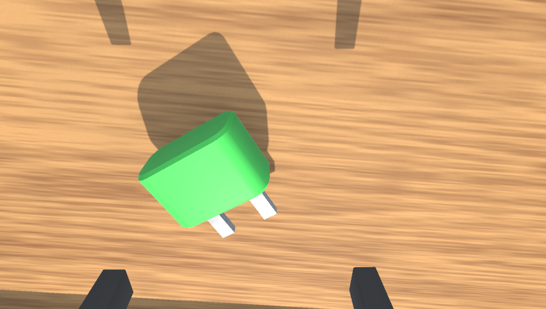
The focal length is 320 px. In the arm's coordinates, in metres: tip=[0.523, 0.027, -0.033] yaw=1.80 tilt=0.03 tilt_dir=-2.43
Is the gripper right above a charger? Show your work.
Charger: pixel (210, 174)
Where the gripper would land: (251, 186)
Gap right in the image: about -0.012 m
Gap up in the image: about 0.021 m
Image right, in the arm's axes = (cos(yaw), sin(yaw)) = (cos(1.80), sin(1.80)) = (-0.227, 0.974)
Image up, in the arm's axes = (-sin(yaw), cos(yaw)) = (-0.974, -0.227)
Move = gap right * image right + gap up * image up = -0.012 * (-0.227, 0.974) + 0.021 * (-0.974, -0.227) = (-0.018, -0.016) m
New position = tip + move = (0.523, 0.027) + (-0.018, -0.016) = (0.505, 0.011) m
Distance to move = sqrt((-0.018)^2 + (-0.016)^2) = 0.024 m
Lined up (within 0.02 m)? 0.024 >= 0.02, so no
